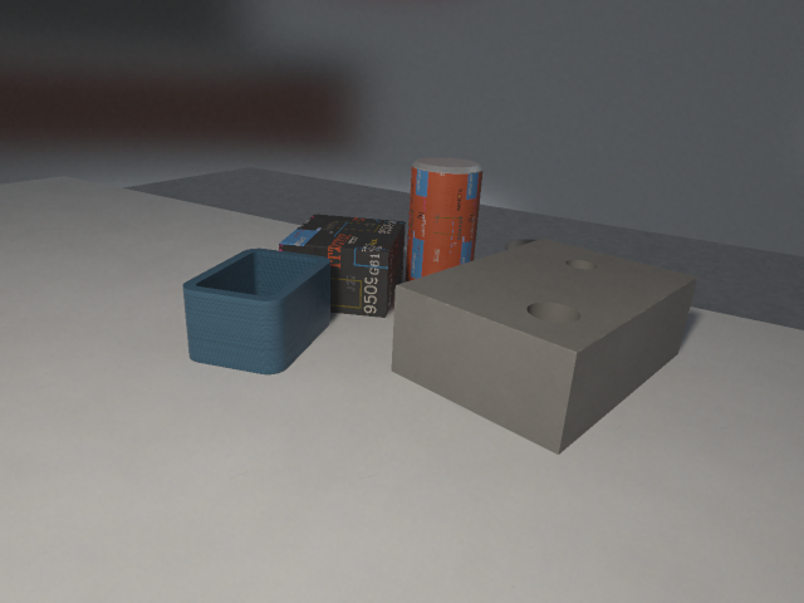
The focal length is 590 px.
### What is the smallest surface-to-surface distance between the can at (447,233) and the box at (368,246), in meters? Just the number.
0.005

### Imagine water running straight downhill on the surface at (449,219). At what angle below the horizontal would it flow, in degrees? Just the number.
90

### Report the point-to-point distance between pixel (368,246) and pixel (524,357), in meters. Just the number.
0.204

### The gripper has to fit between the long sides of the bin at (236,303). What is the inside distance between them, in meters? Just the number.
0.059

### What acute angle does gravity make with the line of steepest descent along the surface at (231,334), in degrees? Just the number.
0

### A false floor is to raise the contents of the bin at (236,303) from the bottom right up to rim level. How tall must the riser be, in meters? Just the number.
0.046

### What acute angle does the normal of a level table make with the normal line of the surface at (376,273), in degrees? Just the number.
90

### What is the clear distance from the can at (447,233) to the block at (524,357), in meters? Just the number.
0.060

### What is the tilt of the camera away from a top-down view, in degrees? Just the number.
68

